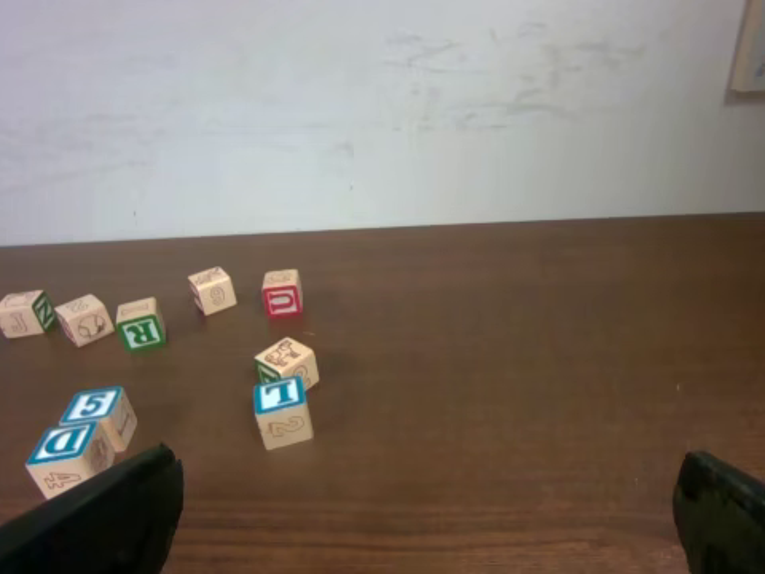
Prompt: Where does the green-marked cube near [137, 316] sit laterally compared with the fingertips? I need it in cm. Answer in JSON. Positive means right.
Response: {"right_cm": -23.7}

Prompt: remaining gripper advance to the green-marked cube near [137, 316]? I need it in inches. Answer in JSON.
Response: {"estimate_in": 11.7}

